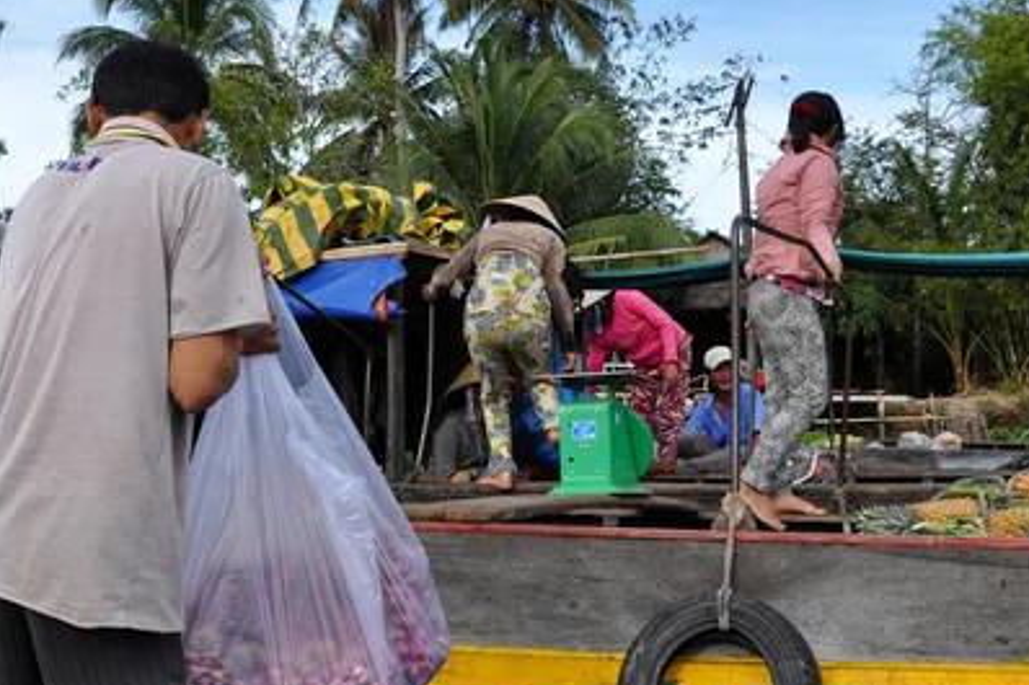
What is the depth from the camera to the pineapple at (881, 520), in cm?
361.3
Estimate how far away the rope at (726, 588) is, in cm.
326.4
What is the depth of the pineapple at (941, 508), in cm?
368.4
